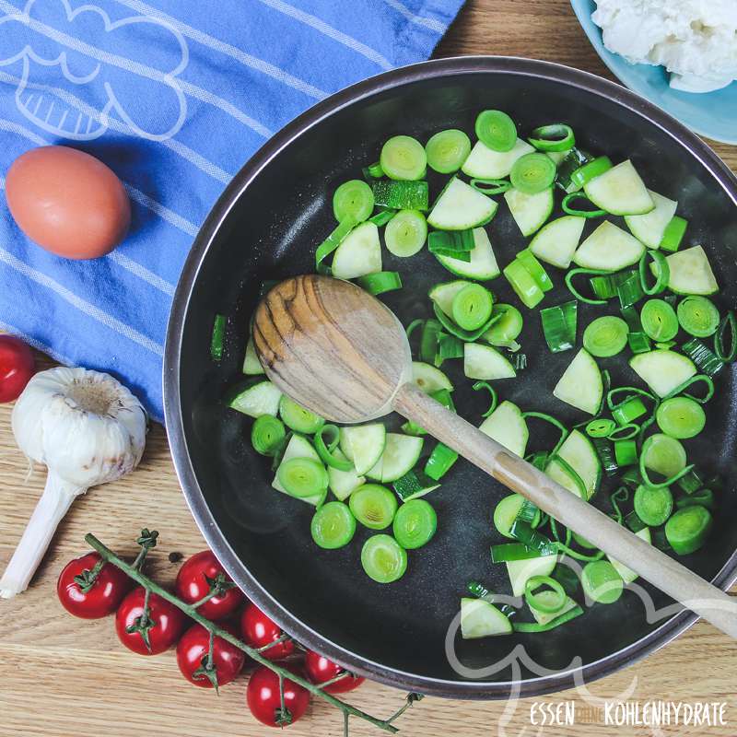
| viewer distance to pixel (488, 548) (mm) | 502 |
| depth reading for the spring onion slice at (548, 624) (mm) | 496 |
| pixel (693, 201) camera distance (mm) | 485 |
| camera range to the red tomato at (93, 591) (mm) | 489 |
